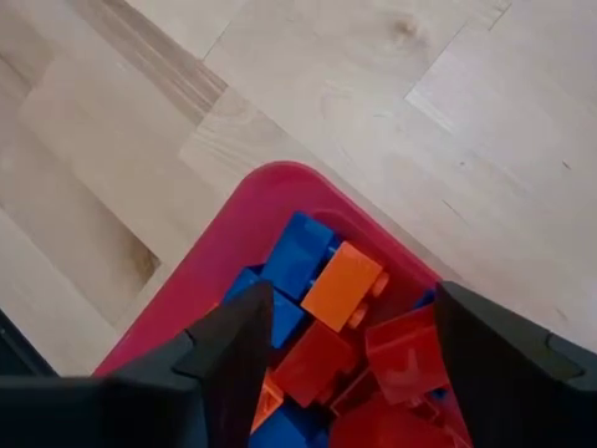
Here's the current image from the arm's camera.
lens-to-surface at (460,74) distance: 18 cm
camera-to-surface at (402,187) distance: 18 cm
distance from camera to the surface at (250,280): 16 cm
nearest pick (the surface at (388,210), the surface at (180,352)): the surface at (180,352)
